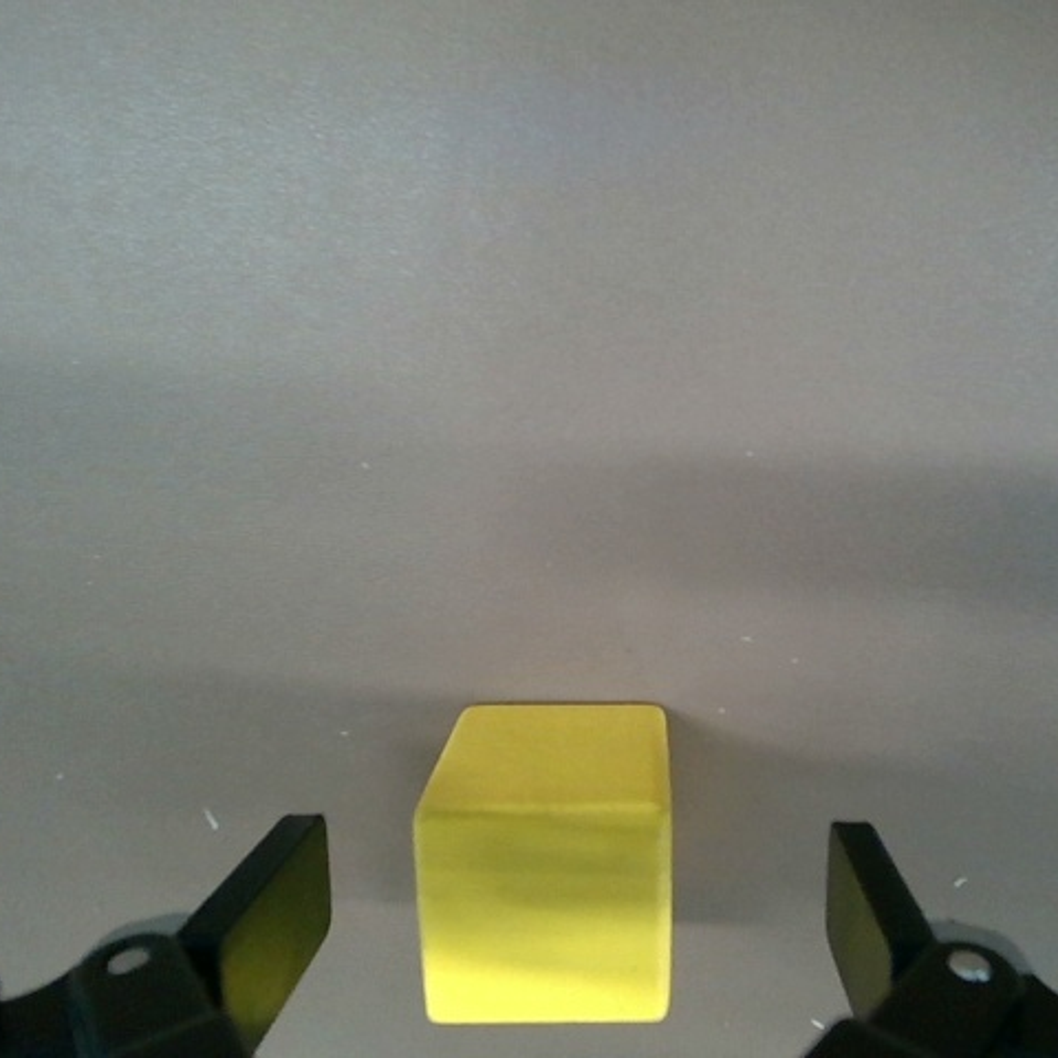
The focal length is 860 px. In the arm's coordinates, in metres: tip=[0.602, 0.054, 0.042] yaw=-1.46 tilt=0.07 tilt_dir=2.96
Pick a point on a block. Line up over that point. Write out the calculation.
Block: at (545, 860)
Going straight down, the gripper lands at: (586, 841)
Offset right in the picture ≈ -0.009 m
Offset up in the picture ≈ -0.004 m
Picture right, in the arm's axes = (cos(yaw), sin(yaw)) = (cos(-1.46), sin(-1.46)) = (0.111, -0.994)
Picture up, in the arm's axes = (-sin(yaw), cos(yaw)) = (0.994, 0.111)
Move = offset right × picture right + offset up × picture up = -0.009 × (0.111, -0.994) + (-0.004) × (0.994, 0.111) = (-0.005, 0.009) m
Goal = tip + move = (0.602, 0.054) + (-0.005, 0.009) = (0.597, 0.063) m
Distance to move = √((-0.005)² + 0.009²) = 0.010 m
Lined up already (within 0.02 m)? 0.010 < 0.02, so yes
